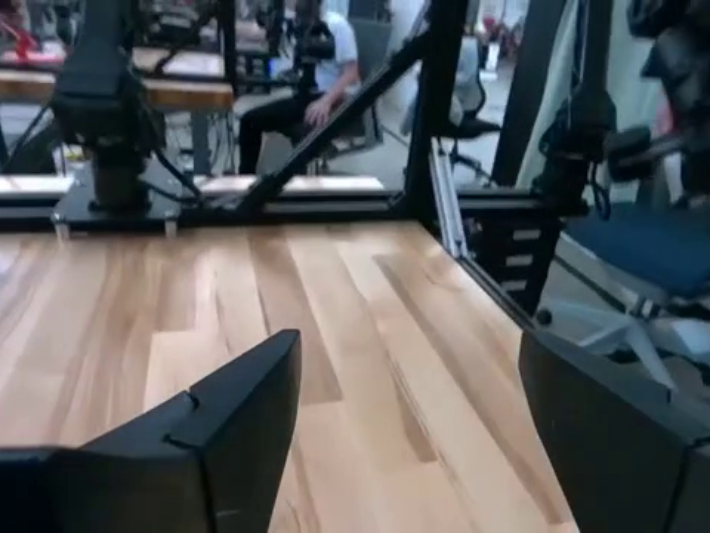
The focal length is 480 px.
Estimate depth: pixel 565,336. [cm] ~188.7 centimetres
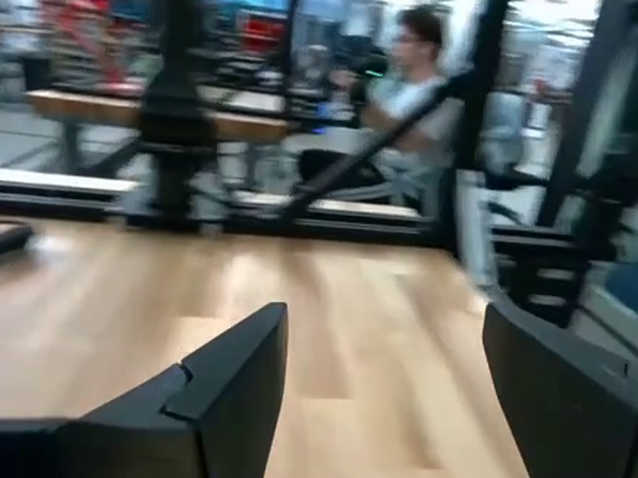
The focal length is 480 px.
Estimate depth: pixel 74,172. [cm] ~157.7 centimetres
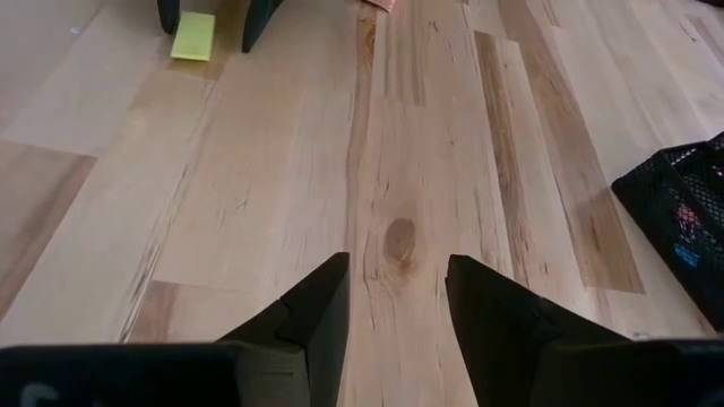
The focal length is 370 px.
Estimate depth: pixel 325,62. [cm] ~25.4 centimetres
